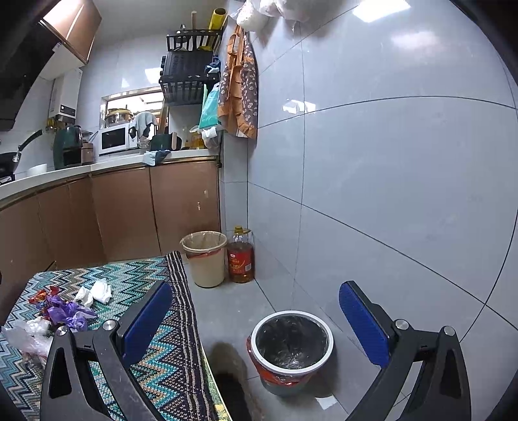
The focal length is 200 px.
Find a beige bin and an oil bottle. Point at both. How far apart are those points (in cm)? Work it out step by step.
Beige bin: at (211, 260), depth ≈ 107.5 cm
Oil bottle: at (240, 250), depth ≈ 115.4 cm
Gap in the image plane ≈ 16.3 cm
Depth gap = 115.4 − 107.5 = 7.9 cm
Total distance = √(gap in the image plane² + depth gap²) = √(16.3² + 7.9²) = 18.1 cm
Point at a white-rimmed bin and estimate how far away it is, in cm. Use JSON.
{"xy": [288, 345], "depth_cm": 63.5}
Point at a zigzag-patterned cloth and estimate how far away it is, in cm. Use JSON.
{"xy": [170, 373], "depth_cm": 21.7}
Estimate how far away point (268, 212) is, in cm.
93.1
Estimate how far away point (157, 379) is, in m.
0.202
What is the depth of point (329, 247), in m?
0.535
